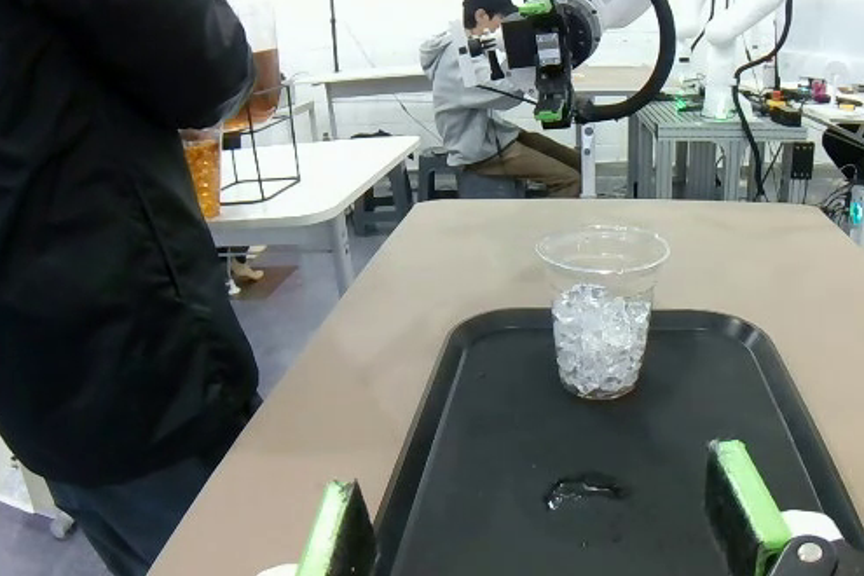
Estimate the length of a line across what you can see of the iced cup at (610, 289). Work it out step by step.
Real size ≈ 12.4 cm
Opposite edges: (598, 225), (629, 391)
Size in pixels = √((629 − 598)² + (391 − 225)²) = 169 px
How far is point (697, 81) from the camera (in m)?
2.58
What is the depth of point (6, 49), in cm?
30.5
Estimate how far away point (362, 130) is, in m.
3.55
